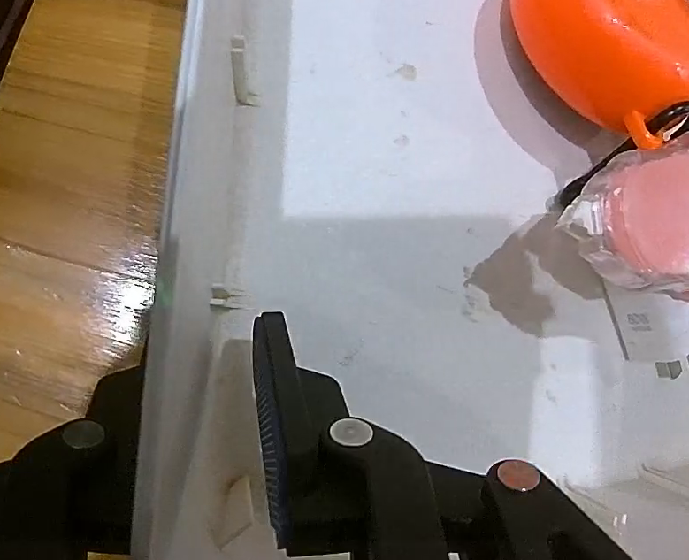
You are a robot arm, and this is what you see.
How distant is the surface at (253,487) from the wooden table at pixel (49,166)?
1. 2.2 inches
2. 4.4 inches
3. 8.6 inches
2
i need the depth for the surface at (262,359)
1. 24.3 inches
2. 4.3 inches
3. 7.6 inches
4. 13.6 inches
2
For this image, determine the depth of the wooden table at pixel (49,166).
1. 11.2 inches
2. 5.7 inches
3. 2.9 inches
2
